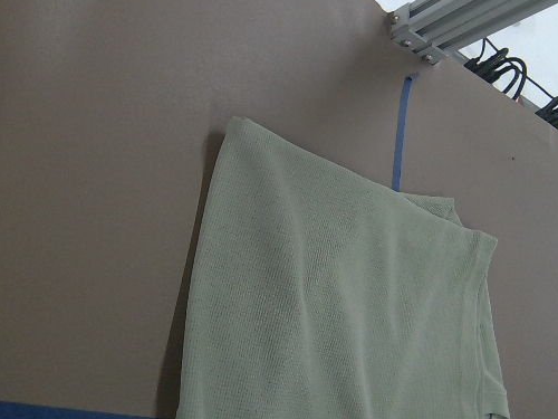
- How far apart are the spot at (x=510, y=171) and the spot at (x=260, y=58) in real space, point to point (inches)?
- 13.7 inches
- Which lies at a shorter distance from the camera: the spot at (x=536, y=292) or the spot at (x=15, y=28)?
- The spot at (x=15, y=28)
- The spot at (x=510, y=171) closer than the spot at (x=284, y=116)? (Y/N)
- N
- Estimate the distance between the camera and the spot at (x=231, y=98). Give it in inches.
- 15.8 inches
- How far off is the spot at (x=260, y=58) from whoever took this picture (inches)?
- 16.7 inches
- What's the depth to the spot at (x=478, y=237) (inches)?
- 21.6 inches
